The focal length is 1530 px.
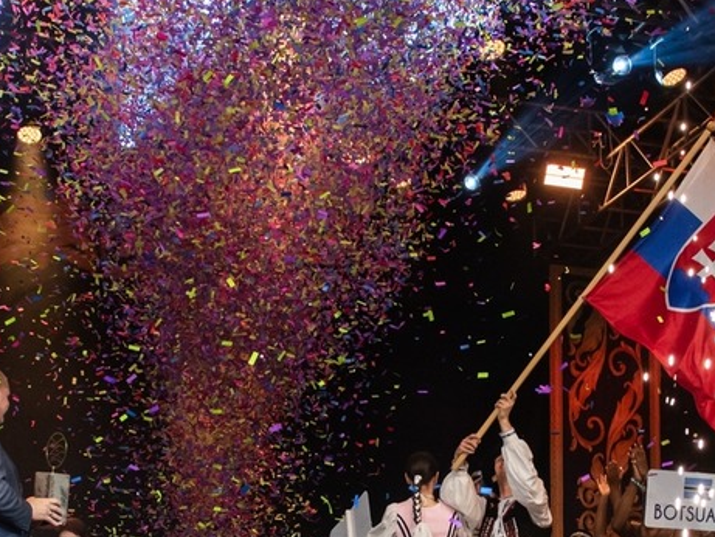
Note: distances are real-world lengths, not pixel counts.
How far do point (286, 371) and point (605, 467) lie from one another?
290 centimetres

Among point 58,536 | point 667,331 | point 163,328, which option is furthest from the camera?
point 163,328

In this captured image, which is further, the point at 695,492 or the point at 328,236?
the point at 328,236

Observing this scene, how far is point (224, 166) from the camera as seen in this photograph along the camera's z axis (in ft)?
35.5

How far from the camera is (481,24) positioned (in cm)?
1067

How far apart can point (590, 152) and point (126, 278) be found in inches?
151

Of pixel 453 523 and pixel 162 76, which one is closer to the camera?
pixel 453 523

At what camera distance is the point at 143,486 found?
11.1 meters

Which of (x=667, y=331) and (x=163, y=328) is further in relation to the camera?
(x=163, y=328)

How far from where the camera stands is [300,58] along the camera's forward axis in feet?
34.9

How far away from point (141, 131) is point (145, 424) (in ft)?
7.02

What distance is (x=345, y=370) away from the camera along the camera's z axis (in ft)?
38.4

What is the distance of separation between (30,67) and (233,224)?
1829 mm

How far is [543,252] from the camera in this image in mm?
12548

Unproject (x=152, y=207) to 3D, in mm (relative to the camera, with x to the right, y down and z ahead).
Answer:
(-1490, -447, 11124)

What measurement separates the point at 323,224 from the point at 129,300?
1.53 metres

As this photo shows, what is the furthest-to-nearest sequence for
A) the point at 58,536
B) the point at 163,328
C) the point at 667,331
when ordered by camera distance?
the point at 163,328 → the point at 58,536 → the point at 667,331

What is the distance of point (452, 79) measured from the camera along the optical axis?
36.6ft

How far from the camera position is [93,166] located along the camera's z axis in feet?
37.3

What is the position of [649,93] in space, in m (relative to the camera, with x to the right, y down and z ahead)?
(2.23, -1.34, 12.02)

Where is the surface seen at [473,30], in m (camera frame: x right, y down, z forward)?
(0.80, -1.64, 10.73)

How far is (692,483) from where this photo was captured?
7566 millimetres

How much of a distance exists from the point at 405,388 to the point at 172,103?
2.97 metres
